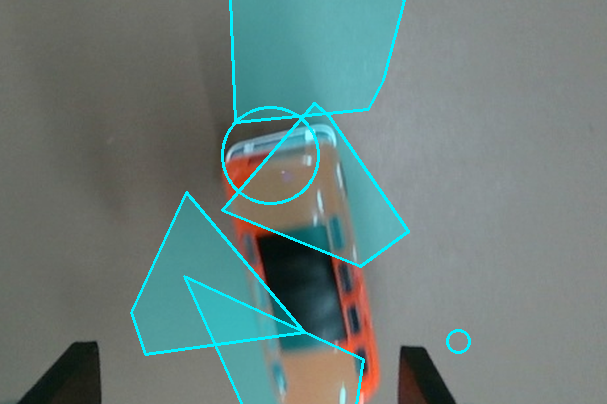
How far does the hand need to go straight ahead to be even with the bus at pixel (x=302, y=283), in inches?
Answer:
1.1
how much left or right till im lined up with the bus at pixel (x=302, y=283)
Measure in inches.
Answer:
right 0.6
